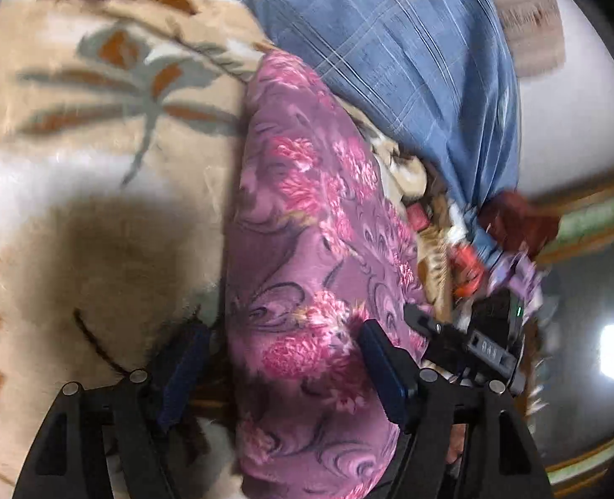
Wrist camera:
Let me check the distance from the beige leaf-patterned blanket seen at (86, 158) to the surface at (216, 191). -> About 7.1 cm.
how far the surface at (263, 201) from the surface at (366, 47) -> About 31.7 cm.
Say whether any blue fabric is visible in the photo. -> Yes, there is.
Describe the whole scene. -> A black gripper reaches toward a folded or bunched piece of purple fabric with pink flowers. It rests on a beige cloth with a leafy print, and blue fabric with thin lines lies near the top. More colorful, blurry items are off to the right.
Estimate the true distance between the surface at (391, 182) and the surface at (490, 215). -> About 53.0 cm.
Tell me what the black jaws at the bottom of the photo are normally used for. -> Gripping and picking things up
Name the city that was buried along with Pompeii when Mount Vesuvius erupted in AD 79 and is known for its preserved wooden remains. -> That city was Herculaneum.
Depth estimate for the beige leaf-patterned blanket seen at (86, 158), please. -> About 7.3 cm.
